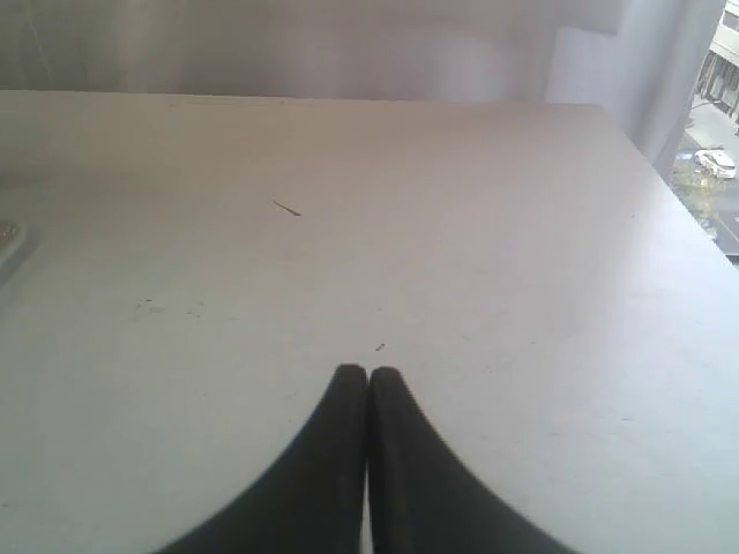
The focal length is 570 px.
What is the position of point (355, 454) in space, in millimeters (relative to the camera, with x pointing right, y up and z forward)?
(-2, -30, 85)

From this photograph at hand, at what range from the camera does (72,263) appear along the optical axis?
16.63 inches

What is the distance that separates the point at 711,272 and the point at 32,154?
0.617 m

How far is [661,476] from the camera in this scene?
0.276m

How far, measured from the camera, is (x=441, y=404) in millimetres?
311

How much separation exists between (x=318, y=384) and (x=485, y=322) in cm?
11.7

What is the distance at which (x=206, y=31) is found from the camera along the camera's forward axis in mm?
711

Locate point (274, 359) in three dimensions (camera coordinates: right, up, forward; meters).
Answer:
(-0.056, -0.064, 0.338)

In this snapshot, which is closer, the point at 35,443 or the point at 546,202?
the point at 35,443

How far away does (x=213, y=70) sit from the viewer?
0.738 m

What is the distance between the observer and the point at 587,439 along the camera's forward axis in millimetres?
293

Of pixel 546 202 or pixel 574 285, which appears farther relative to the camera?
pixel 546 202

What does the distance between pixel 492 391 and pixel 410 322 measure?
2.81 inches

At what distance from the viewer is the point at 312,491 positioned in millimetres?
71

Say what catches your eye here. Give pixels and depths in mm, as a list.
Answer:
- desk (462, 231): 455 mm

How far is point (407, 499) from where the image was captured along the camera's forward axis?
7.0cm

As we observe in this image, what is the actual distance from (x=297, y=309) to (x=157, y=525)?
15.3cm

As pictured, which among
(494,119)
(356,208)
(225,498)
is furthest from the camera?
(494,119)
